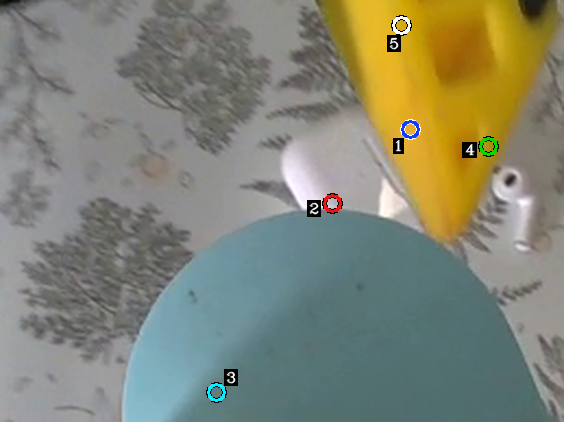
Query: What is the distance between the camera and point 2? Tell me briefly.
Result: About 29.2cm from the camera.
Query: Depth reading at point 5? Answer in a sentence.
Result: That's 12.3cm.
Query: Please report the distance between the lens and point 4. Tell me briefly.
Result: 12.9cm, roughly.
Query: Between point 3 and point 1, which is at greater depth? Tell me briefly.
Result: Probably point 1.
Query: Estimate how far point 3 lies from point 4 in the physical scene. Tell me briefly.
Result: Approximately 6.7cm.
